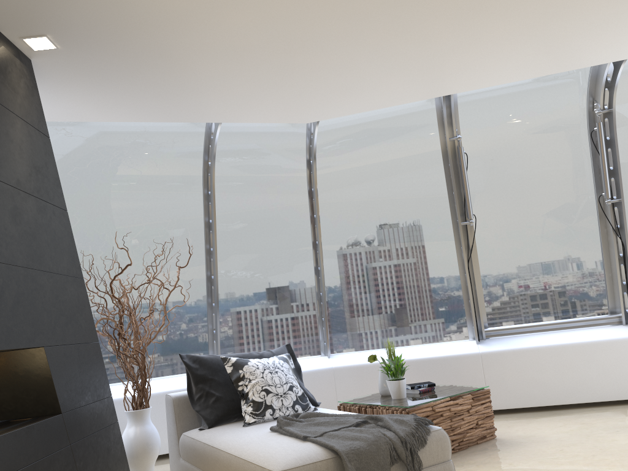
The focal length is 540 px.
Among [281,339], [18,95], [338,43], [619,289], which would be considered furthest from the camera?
[281,339]

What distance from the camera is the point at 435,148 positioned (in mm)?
5814

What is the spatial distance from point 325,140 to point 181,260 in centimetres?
201

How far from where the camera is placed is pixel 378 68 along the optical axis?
4.01 metres

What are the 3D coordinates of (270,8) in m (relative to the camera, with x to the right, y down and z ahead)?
(-0.25, -1.30, 3.10)

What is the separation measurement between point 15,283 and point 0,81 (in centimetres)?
110

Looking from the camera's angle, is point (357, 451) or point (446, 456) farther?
point (446, 456)

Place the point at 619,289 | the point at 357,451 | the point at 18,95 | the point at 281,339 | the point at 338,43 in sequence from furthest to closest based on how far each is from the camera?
the point at 281,339
the point at 619,289
the point at 338,43
the point at 18,95
the point at 357,451

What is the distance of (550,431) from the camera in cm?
454

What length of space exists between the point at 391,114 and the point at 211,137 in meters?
1.85

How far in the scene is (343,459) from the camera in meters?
2.79

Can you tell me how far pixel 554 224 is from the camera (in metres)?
5.73

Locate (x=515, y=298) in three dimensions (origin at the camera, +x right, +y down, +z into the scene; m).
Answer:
(2.19, 0.68, 5.92)

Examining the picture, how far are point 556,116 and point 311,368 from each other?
11.9 ft

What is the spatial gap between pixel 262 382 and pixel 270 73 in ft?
7.39

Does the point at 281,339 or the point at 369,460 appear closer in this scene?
the point at 369,460

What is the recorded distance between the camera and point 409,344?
6219 mm

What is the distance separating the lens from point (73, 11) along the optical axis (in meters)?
2.92

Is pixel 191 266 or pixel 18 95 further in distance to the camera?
pixel 191 266

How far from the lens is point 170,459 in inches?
170

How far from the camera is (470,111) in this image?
5.57 m

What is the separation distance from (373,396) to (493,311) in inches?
77.5

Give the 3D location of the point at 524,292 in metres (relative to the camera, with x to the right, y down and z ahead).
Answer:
(2.27, 0.61, 5.89)
